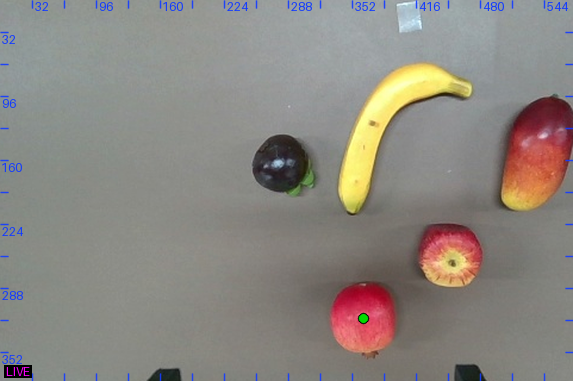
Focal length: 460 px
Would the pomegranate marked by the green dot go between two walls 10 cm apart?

Yes.

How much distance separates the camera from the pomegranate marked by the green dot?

49.9 cm.

